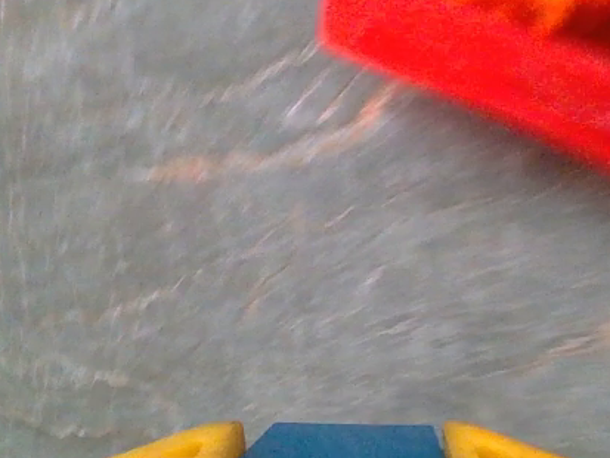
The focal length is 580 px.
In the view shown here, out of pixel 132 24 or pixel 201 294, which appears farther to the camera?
pixel 132 24

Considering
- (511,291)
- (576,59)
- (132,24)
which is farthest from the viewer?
(132,24)

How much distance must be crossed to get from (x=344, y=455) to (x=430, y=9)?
134mm

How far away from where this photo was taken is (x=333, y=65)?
22.3 centimetres

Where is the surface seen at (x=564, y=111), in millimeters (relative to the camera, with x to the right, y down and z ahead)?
(74, -34, 160)

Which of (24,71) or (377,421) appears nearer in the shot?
(377,421)

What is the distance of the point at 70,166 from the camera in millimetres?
246

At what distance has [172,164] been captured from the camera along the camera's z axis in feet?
0.764

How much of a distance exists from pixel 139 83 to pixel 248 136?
5.7 centimetres

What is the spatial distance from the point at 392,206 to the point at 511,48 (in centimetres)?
6.8

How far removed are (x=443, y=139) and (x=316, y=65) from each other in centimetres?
5.8

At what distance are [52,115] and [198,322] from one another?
0.115 m

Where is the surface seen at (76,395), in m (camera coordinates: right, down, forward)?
(-0.086, 0.063, 0.223)

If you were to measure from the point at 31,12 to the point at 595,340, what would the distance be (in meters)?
0.271

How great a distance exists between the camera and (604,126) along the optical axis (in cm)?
15.6

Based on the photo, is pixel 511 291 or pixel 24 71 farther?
pixel 24 71

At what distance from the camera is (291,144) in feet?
0.723

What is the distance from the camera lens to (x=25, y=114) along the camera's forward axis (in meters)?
0.258

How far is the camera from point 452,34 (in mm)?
167

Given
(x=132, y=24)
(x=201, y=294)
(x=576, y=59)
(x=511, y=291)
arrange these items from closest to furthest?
(x=576, y=59) → (x=511, y=291) → (x=201, y=294) → (x=132, y=24)

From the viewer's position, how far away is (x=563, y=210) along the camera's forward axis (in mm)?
188

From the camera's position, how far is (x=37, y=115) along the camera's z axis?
0.256 metres

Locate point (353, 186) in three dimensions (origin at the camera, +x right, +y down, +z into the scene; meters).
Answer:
(0.018, -0.015, 0.210)
